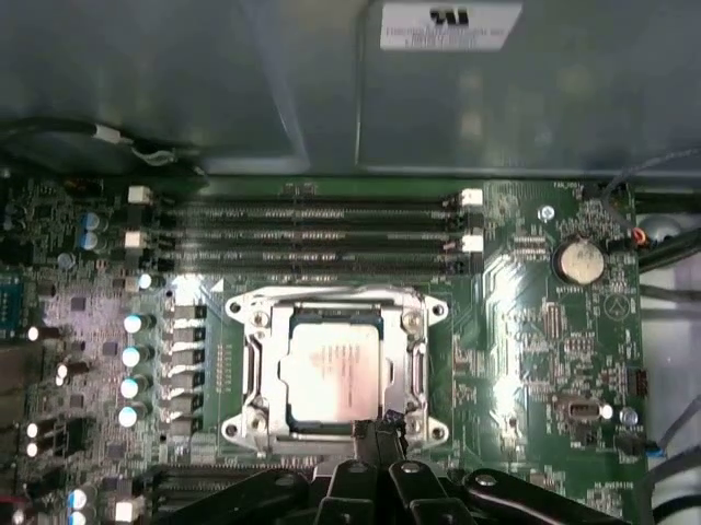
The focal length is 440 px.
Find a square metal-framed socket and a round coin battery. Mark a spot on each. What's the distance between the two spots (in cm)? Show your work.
Square metal-framed socket: pixel (255, 360), depth ~ 19.9 cm
Round coin battery: pixel (577, 260), depth ~ 20.1 cm
Difference across the image ~ 15.6 cm
Depth difference = 20.1 - 19.9 = 0.2 cm
Straight-line distance = sqrt(difference across the image**2 + depth difference**2) = sqrt(15.6**2 + 0.2**2) = 15.6 cm
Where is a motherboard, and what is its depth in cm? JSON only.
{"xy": [536, 327], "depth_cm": 20.4}
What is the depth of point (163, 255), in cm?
20.4
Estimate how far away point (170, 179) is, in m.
0.21
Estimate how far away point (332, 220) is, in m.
0.21
